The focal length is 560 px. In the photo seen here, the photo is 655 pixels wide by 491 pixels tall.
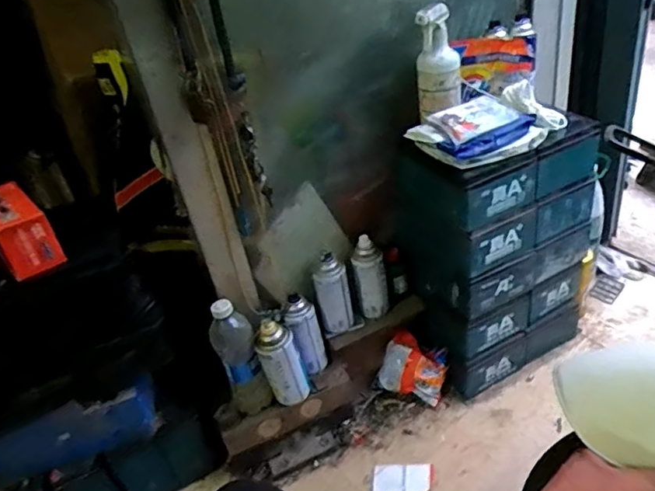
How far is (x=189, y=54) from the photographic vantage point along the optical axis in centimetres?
75.5

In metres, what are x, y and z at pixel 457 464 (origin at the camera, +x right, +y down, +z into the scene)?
(0.236, 0.398, 1.000)

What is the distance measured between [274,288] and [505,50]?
574mm

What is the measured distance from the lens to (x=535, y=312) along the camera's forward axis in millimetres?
1081

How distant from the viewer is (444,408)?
1.074m

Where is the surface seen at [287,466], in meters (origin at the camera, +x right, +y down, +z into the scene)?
(-0.070, 0.398, 1.020)

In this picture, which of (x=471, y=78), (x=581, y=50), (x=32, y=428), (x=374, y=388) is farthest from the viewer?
(x=581, y=50)

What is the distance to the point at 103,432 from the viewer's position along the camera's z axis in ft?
2.958

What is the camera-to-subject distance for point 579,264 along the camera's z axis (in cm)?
109.0

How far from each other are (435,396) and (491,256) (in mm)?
314

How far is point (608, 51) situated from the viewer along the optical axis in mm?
1211

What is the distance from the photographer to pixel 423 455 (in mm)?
1013

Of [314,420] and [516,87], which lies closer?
[516,87]

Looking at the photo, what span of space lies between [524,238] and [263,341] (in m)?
0.483

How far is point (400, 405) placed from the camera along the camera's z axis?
1092mm

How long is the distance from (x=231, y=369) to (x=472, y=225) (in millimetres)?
465

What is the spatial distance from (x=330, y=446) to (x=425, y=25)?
75.5cm

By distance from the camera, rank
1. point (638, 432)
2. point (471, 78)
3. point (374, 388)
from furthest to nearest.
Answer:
1. point (374, 388)
2. point (471, 78)
3. point (638, 432)

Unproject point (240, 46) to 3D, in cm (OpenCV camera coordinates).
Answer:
(-12.2, -28.3, 80.7)

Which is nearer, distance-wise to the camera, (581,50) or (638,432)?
(638,432)

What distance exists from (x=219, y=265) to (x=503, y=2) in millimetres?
693

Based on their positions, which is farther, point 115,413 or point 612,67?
point 612,67

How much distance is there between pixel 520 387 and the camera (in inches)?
42.68
